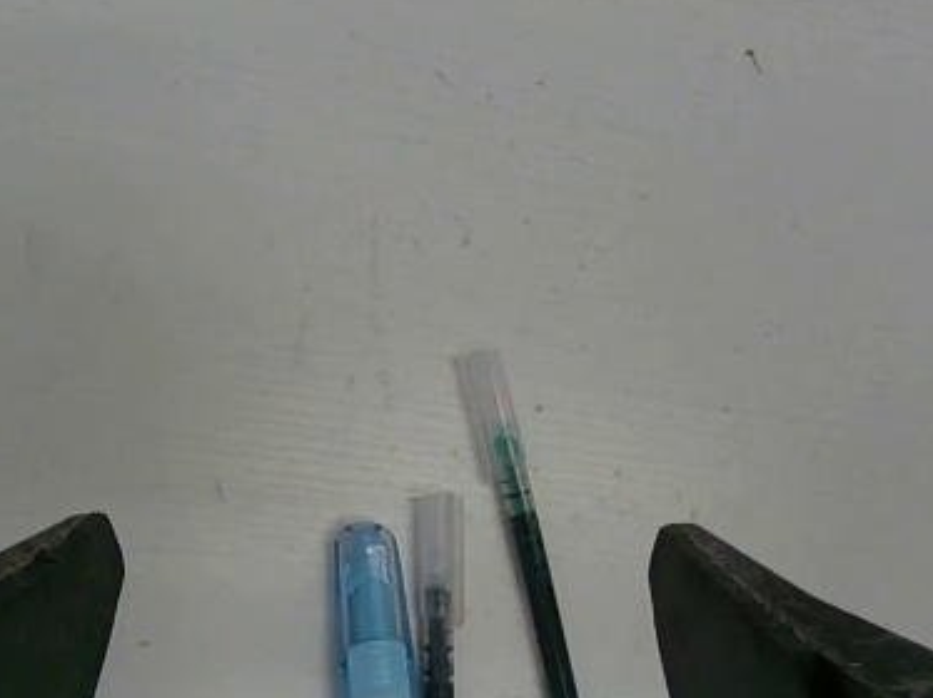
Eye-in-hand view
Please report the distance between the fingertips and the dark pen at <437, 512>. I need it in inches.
Approximately 6.9 inches.

